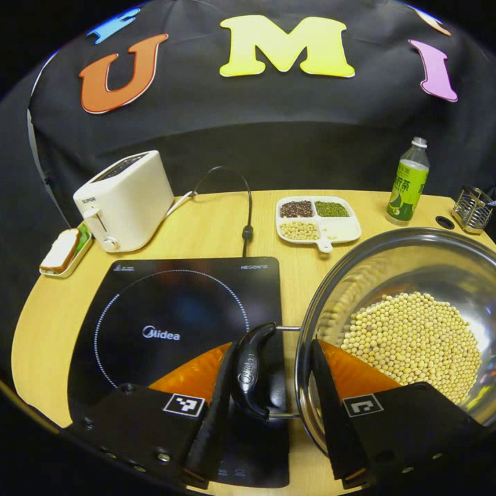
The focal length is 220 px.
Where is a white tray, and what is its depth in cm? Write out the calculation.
Position in the image: (339, 229)
Endpoints: (276, 224), (359, 224)
Size in pixels = 359 − 276 = 83 px
Real size ≈ 15.5 cm
Depth = focal length × real size ÷ size in pixels = 220 × 15.5 ÷ 83 = 41.1 cm
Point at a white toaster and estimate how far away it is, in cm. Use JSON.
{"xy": [125, 198], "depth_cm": 29.7}
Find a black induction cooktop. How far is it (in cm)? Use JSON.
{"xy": [173, 307], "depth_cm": 22.6}
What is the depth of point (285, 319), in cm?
26.6
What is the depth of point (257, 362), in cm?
12.1
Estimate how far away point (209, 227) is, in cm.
41.8
